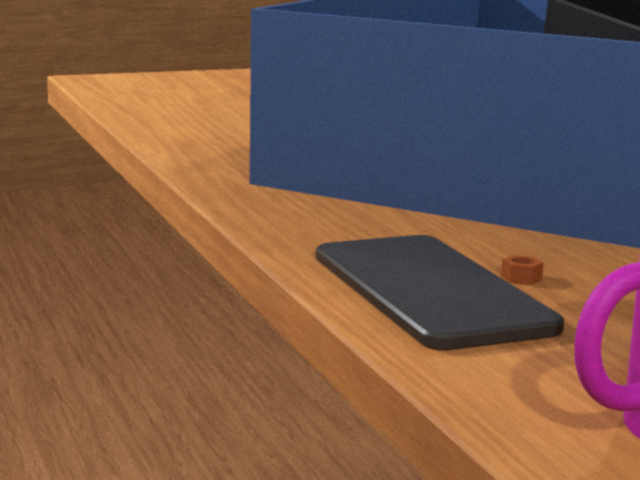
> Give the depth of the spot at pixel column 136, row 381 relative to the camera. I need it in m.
2.490 m.
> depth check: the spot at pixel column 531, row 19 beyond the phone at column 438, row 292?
Yes.
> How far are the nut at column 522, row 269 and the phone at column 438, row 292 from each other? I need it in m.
0.064 m.
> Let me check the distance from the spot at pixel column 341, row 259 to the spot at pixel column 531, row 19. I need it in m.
0.550 m.
